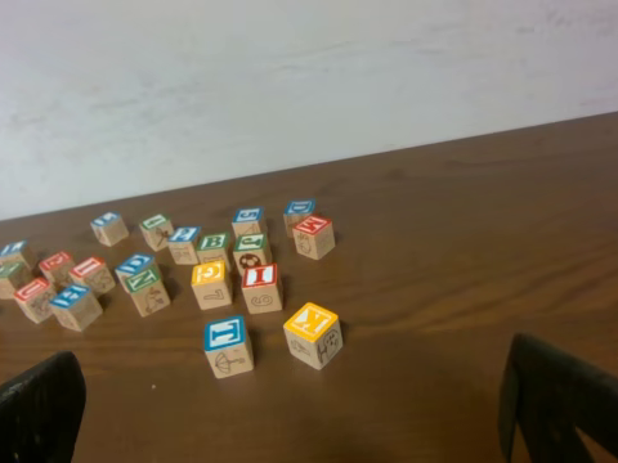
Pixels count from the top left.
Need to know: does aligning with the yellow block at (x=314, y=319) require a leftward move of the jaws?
No
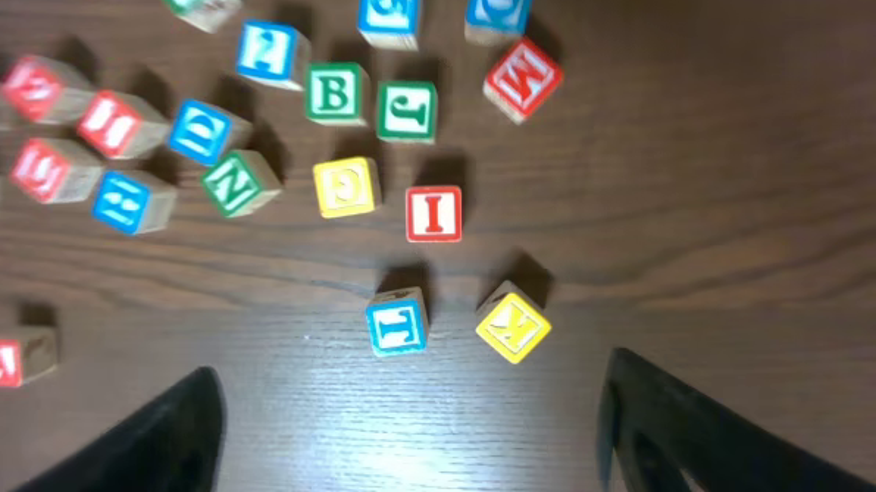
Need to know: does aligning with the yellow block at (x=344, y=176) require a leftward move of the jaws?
Yes
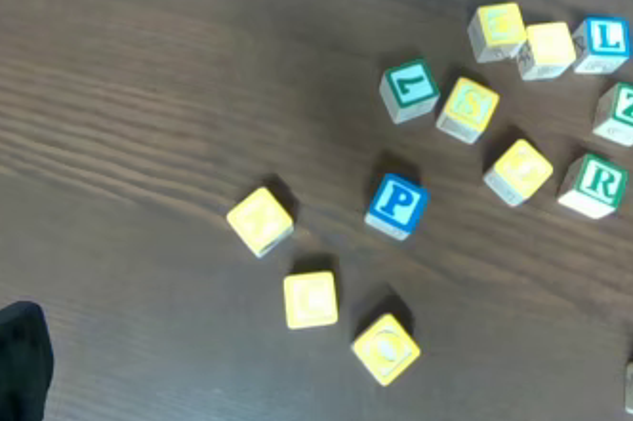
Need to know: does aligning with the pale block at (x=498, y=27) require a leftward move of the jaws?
No
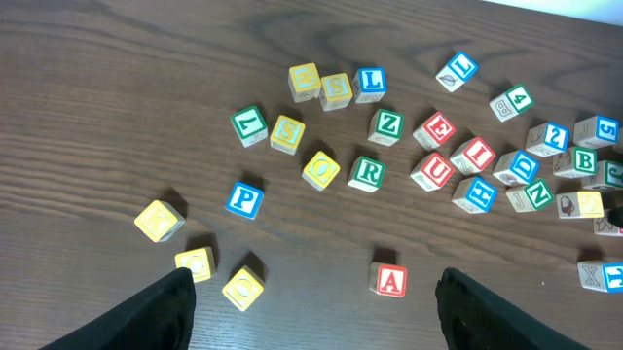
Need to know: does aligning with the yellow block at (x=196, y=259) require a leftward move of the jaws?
Yes
